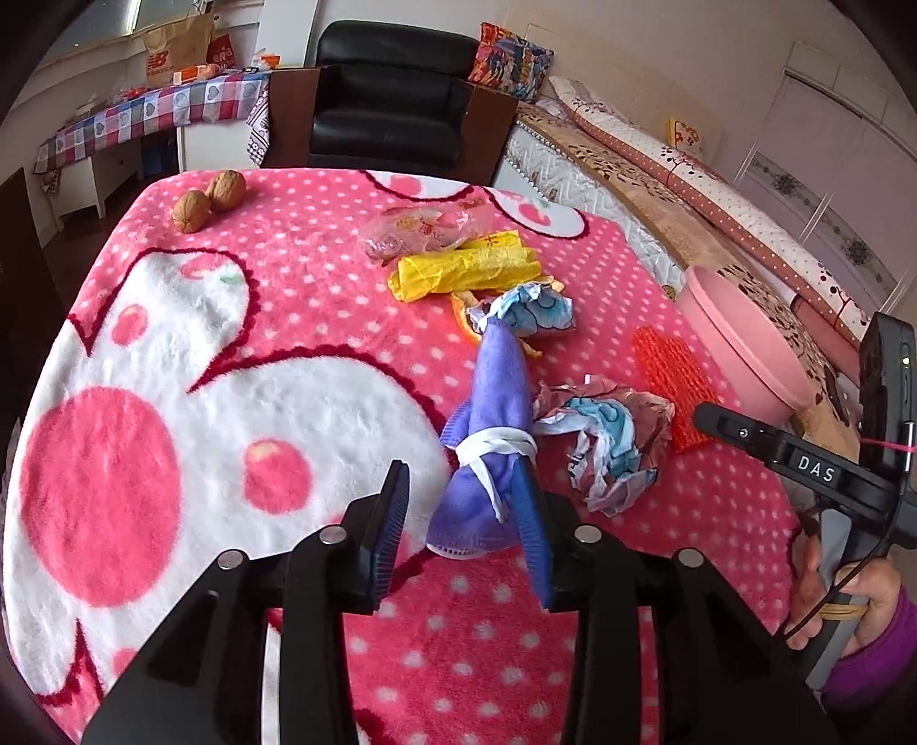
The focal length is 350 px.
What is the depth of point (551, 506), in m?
0.090
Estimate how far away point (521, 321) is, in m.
0.179
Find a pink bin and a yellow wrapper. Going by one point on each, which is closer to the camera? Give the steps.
Pink bin: pixel (749, 350), depth ≈ 23.5 cm
Yellow wrapper: pixel (418, 275), depth ≈ 18.3 cm
Comparison: 18.3 < 23.5
Answer: yellow wrapper
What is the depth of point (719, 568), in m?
0.137
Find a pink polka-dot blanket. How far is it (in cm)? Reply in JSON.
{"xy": [236, 379], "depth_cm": 14.0}
